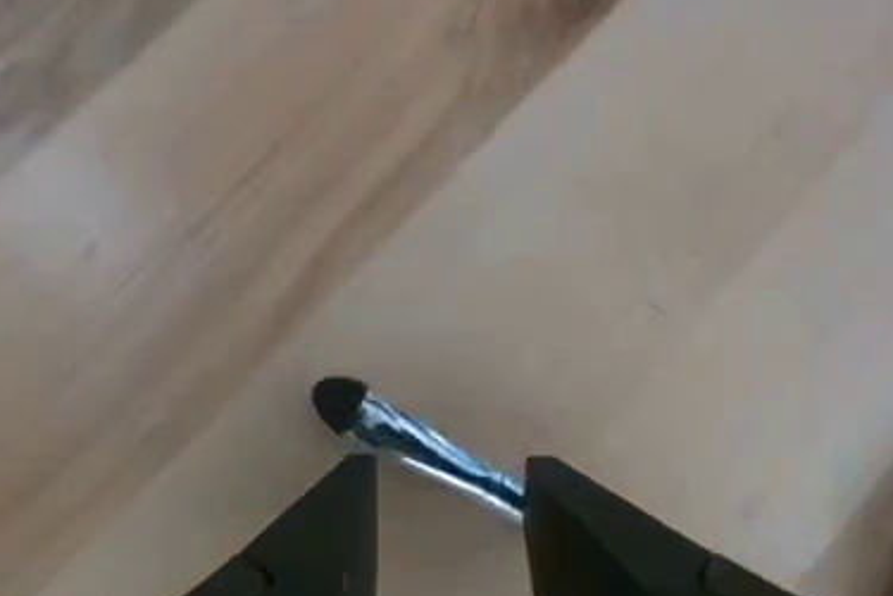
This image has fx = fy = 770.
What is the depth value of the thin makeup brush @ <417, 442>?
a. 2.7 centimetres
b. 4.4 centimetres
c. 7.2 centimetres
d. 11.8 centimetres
d
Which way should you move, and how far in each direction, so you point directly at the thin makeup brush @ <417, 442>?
0.5 centimetres left, 0.3 centimetres up
